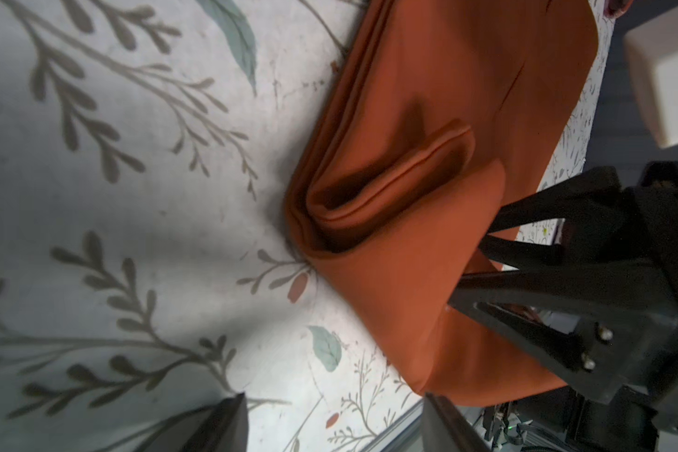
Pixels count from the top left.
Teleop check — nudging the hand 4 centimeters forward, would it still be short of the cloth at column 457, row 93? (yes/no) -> yes
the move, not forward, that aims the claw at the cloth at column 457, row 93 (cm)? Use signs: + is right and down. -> 6.3, -7.7
